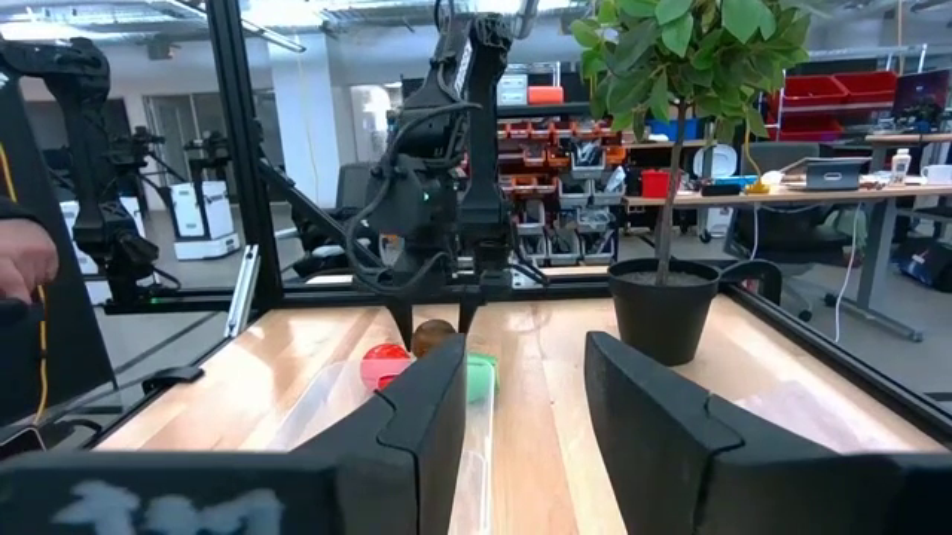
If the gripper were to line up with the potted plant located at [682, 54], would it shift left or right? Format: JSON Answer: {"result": "right"}
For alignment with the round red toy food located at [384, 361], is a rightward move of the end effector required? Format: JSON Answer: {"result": false}
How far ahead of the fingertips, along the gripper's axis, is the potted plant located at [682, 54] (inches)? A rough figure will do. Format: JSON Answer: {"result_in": 12}
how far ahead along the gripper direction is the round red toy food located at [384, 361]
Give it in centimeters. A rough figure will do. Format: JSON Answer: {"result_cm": 32}
